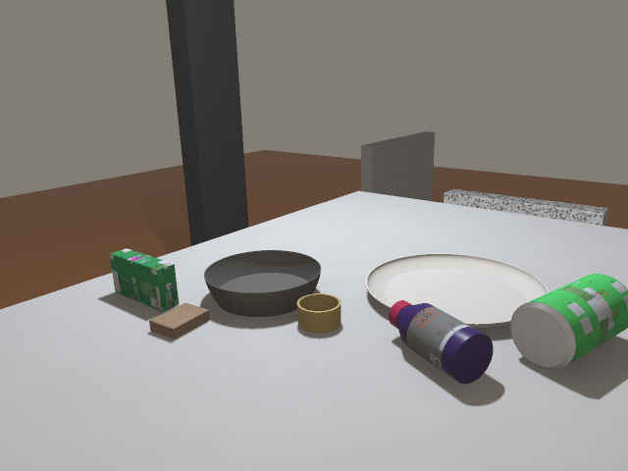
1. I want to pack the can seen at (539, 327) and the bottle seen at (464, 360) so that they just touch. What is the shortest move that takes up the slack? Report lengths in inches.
1.6 inches
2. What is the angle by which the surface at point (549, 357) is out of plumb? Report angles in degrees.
0°
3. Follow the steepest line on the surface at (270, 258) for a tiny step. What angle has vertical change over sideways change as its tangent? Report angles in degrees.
74°
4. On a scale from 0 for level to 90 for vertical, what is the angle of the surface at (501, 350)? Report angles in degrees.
0°
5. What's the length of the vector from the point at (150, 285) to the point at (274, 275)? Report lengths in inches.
6.7 inches
